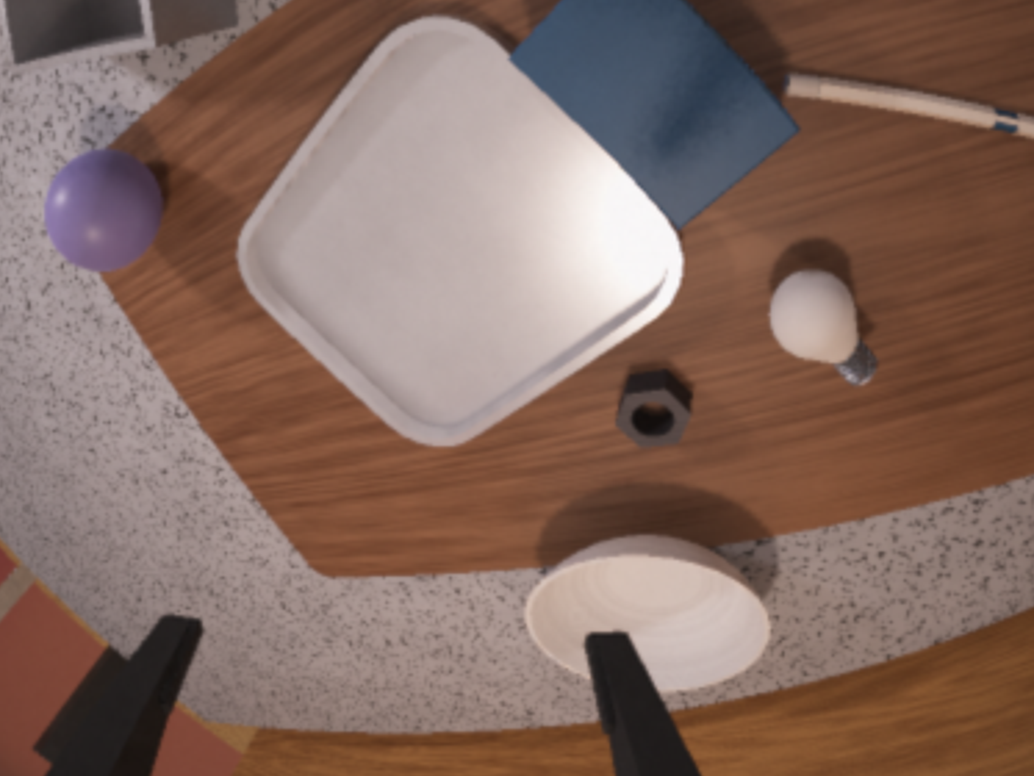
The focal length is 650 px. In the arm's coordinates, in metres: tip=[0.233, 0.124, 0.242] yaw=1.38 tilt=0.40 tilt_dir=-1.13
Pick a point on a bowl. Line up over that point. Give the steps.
Bowl: pixel (655, 605)
Where the gripper would land: (562, 253)
Gap right in the image ≈ 0.094 m
Gap up in the image ≈ -0.227 m
Image right, in the arm's axes = (cos(yaw), sin(yaw)) = (cos(1.38), sin(1.38)) = (0.190, 0.982)
Image up, in the arm's axes = (-sin(yaw), cos(yaw)) = (-0.982, 0.190)
Move = gap right × image right + gap up × image up = 0.094 × (0.190, 0.982) + (-0.227) × (-0.982, 0.190) = (0.241, 0.049) m
New position = tip + move = (0.233, 0.124) + (0.241, 0.049) = (0.474, 0.173) m
Distance to move = √(0.241² + 0.049²) = 0.246 m
Already lined up (within 0.02 m)? 0.246 ≥ 0.02, so no
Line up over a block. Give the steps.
Block: pixel (655, 87)
Where the gripper would land: (562, 253)
Gap right in the image ≈ 0.030 m
Gap up in the image ≈ 0.084 m
Image right, in the arm's axes = (cos(yaw), sin(yaw)) = (cos(1.38), sin(1.38)) = (0.190, 0.982)
Image up, in the arm's axes = (-sin(yaw), cos(yaw)) = (-0.982, 0.190)
Move = gap right × image right + gap up × image up = 0.030 × (0.190, 0.982) + 0.084 × (-0.982, 0.190) = (-0.077, 0.045) m
New position = tip + move = (0.233, 0.124) + (-0.077, 0.045) = (0.156, 0.169) m
Distance to move = √((-0.077)² + 0.045²) = 0.089 m
Already lined up (within 0.02 m)? 0.089 ≥ 0.02, so no
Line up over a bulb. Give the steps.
Bulb: pixel (821, 325)
Where the gripper would land: (562, 253)
Gap right in the image ≈ 0.109 m
Gap up in the image ≈ 0.008 m, ignoring height (the point only appears below the landing spot because of the viewpoint)
Image right, in the arm's axes = (cos(yaw), sin(yaw)) = (cos(1.38), sin(1.38)) = (0.190, 0.982)
Image up, in the arm's axes = (-sin(yaw), cos(yaw)) = (-0.982, 0.190)
Move = gap right × image right + gap up × image up = 0.109 × (0.190, 0.982) + 0.008 × (-0.982, 0.190) = (0.013, 0.109) m
New position = tip + move = (0.233, 0.124) + (0.013, 0.109) = (0.246, 0.233) m
Distance to move = √(0.013² + 0.109²) = 0.110 m
Already lined up (within 0.02 m)? 0.110 ≥ 0.02, so no
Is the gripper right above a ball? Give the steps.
Ball: pixel (103, 209)
Where the gripper would land: (562, 253)
Gap right in the image ≈ -0.213 m
Gap up in the image ≈ 0.014 m
Image right, in the arm's axes = (cos(yaw), sin(yaw)) = (cos(1.38), sin(1.38)) = (0.190, 0.982)
Image up, in the arm's axes = (-sin(yaw), cos(yaw)) = (-0.982, 0.190)
Move = gap right × image right + gap up × image up = -0.213 × (0.190, 0.982) + 0.014 × (-0.982, 0.190) = (-0.054, -0.207) m
New position = tip + move = (0.233, 0.124) + (-0.054, -0.207) = (0.179, -0.083) m
Distance to move = √((-0.054)² + (-0.207)²) = 0.214 m
Lined up (within 0.02 m)? 0.214 ≥ 0.02, so no
